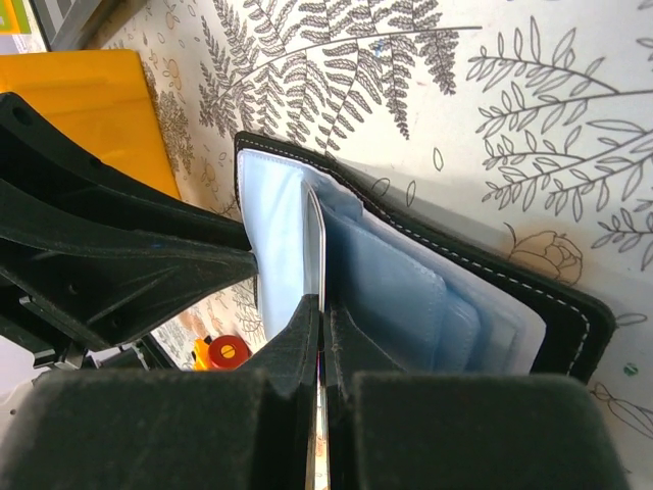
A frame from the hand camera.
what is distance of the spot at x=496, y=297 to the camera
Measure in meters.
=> Maybe 0.106 meters.
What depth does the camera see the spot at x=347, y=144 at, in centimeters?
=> It's 14.0 centimeters away.
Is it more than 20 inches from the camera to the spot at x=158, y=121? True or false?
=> False.
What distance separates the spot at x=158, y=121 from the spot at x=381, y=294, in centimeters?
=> The distance is about 20.6 centimeters.
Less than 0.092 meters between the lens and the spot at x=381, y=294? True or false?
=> False.
